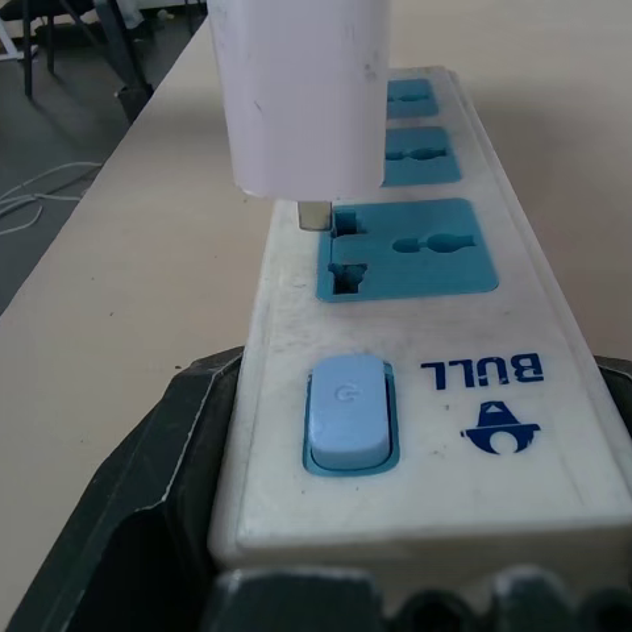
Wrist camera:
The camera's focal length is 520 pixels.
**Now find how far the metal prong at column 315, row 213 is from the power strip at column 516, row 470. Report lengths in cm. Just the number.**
6.3

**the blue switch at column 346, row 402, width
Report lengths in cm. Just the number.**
1.0

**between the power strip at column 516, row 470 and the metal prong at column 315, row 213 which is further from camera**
metal prong

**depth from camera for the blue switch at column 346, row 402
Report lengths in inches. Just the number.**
2.8

